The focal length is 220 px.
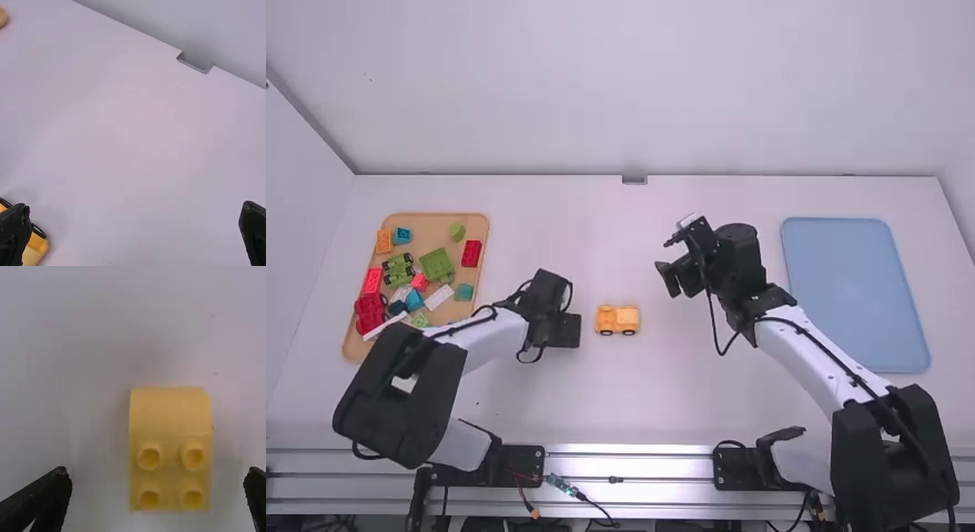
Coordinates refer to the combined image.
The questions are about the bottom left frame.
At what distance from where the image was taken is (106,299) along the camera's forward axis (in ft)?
0.304

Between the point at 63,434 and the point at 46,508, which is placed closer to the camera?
the point at 46,508

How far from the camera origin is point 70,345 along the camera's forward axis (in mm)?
96

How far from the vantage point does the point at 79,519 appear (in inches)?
4.19

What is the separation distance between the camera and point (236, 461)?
0.099 metres

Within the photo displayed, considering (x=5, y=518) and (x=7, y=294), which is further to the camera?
(x=7, y=294)

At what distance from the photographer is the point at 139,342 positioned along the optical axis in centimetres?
9.4

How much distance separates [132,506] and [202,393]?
0.166 feet

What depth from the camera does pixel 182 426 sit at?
0.239 ft

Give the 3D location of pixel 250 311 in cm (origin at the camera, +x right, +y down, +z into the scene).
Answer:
(5.2, -3.9, 9.0)

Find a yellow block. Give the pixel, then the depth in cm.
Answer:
(170,449), 7.1 cm

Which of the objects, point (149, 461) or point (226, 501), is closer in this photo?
point (149, 461)

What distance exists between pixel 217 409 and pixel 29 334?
89 millimetres

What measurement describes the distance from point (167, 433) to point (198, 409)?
0.016m

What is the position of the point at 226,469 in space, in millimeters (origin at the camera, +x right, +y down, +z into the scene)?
(45, 34, 100)

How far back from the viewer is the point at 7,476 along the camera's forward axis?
4.13 inches

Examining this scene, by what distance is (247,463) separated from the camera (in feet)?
0.325

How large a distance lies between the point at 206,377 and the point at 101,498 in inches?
2.98
